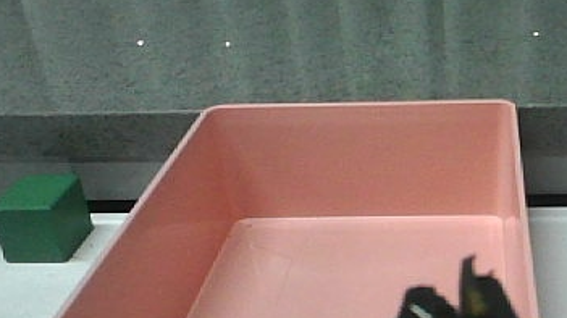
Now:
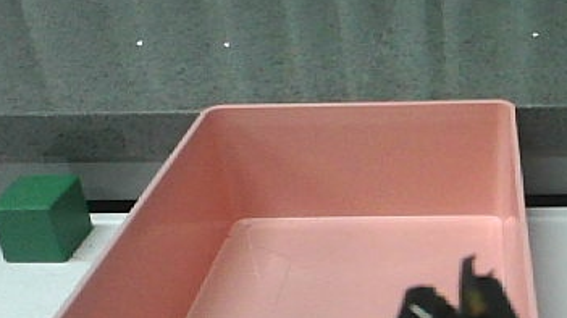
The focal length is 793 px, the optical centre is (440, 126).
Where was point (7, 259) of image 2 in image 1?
[7, 259]
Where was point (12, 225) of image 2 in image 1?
[12, 225]
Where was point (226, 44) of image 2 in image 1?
[227, 43]
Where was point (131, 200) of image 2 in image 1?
[132, 200]
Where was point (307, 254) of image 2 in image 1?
[308, 254]
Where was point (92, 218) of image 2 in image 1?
[93, 218]
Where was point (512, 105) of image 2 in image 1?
[513, 105]
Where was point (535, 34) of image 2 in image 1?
[536, 34]
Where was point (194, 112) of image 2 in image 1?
[195, 111]
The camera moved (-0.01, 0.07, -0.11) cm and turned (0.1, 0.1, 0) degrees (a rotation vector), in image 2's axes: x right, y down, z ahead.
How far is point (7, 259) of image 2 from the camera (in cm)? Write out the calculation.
Same point in image 1: (7, 259)
Lens distortion: small
Without the rotation = (7, 259) rotated by (-0.1, -0.1, 0) degrees = (5, 261)
Parallax in x = 5 - 7 = -2 px, too small to triangulate
Depth by eye: about 61.8 cm
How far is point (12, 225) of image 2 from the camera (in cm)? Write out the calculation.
Same point in image 1: (12, 225)
Lens distortion: small
Without the rotation = (12, 225) rotated by (-0.1, -0.1, 0) degrees = (10, 227)
Parallax in x = 10 - 12 = -2 px, too small to triangulate
Depth by eye: about 60.3 cm
